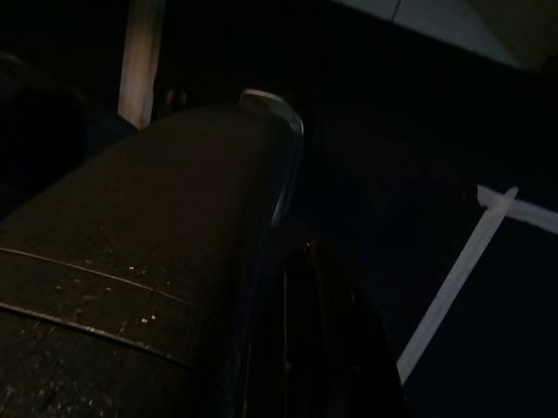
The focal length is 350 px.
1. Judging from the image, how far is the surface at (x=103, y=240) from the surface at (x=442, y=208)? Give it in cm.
63 centimetres
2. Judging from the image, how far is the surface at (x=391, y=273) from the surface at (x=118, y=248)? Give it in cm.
65 centimetres
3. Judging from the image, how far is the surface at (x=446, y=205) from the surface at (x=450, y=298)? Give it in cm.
19 centimetres
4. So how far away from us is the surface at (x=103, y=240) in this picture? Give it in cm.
8 centimetres
